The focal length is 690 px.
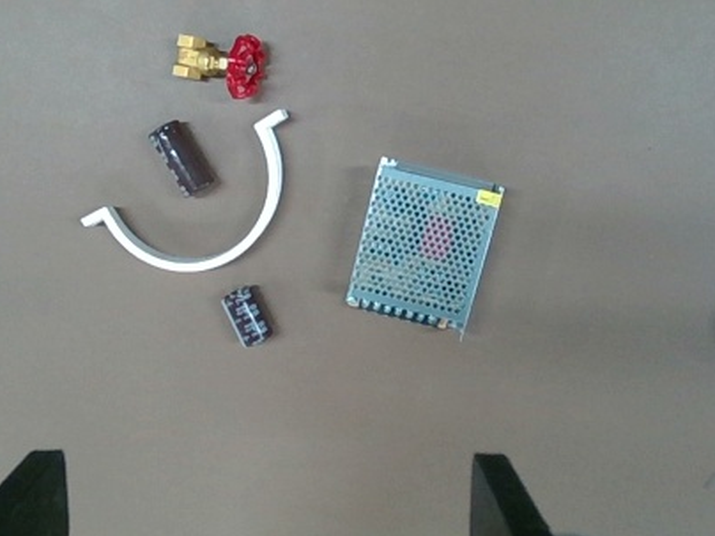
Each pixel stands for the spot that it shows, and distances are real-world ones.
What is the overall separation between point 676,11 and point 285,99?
0.32 m

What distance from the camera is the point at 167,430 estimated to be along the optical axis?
2.080 feet

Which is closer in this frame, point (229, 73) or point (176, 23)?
point (229, 73)

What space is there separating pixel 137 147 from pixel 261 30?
0.482 ft

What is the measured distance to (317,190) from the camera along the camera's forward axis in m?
0.58

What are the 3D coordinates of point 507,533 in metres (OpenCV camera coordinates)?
(0.026, 0.046, 0.124)

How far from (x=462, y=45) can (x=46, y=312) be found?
437mm

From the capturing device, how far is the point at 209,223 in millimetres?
593

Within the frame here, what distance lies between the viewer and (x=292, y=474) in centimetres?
64.0

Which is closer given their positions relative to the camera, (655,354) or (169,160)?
(169,160)

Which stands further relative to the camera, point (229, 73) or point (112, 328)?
point (112, 328)

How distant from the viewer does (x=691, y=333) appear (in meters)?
0.60

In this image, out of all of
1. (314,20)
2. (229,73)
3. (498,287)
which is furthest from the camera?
(498,287)

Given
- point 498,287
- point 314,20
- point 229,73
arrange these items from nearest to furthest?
point 229,73 → point 314,20 → point 498,287

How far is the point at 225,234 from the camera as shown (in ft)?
1.95

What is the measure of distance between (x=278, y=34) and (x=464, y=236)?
8.90 inches

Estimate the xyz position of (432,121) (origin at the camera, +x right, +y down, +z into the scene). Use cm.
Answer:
(6.2, -12.3, 57.1)

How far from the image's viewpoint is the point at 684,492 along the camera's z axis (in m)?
0.63

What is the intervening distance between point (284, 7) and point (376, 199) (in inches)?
6.97

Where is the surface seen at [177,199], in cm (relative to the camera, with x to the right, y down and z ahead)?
(-15.8, -6.1, 59.0)

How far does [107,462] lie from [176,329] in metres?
0.15

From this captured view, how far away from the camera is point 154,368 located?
622mm

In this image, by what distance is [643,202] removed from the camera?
0.58 meters
